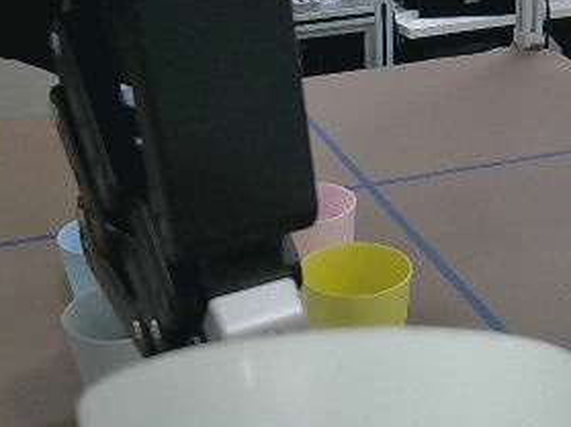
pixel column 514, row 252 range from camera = 81.6 cm.
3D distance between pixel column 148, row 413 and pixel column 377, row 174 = 86.8 cm.
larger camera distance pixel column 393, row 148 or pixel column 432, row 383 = Pixel column 393, row 148.
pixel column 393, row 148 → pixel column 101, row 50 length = 86.8 cm.
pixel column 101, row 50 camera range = 21.0 cm.
